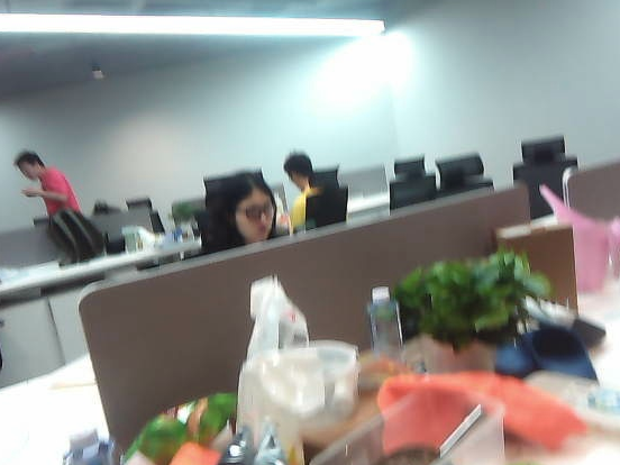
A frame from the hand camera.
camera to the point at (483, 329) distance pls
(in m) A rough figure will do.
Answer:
0.87 m from the camera.
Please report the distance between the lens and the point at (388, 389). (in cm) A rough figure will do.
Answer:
I'd say 81 cm.
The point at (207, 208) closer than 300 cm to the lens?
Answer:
yes
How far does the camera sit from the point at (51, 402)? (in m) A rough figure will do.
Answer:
The point at (51, 402) sits about 1.29 m away.
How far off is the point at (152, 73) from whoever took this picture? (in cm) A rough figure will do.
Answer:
528 cm from the camera.
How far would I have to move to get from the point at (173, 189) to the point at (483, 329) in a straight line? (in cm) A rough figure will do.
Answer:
Roughly 482 cm in a straight line.
